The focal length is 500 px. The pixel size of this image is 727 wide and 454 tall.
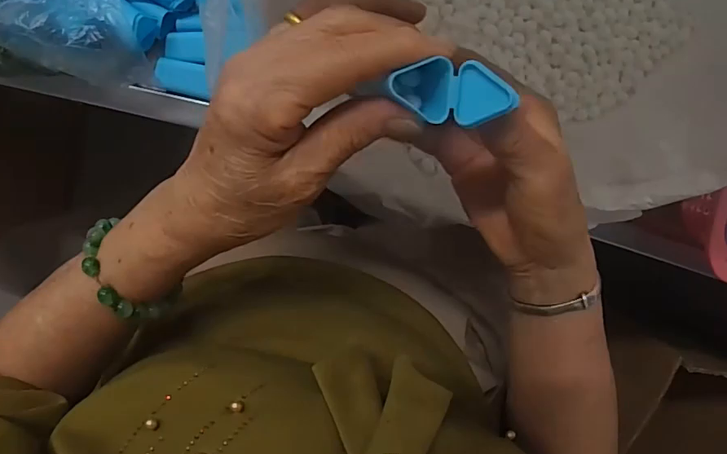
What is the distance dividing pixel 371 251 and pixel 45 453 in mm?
293

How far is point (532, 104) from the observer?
0.716 ft

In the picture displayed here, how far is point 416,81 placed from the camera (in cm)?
21.2

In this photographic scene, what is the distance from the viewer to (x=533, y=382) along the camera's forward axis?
0.920ft

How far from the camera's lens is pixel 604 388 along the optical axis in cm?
27.3

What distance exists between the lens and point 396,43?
17.7 cm

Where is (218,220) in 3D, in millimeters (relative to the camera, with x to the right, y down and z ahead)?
(-59, -3, 199)

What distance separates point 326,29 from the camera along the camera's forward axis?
0.180 m

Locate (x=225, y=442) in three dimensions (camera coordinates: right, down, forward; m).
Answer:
(-0.056, 0.091, 0.190)

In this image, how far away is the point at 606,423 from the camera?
0.280 meters

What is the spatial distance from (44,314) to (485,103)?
24.0cm

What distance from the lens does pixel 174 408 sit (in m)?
0.200

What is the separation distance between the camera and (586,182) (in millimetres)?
332

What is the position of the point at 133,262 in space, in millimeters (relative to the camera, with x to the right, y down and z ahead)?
(-106, 17, 216)
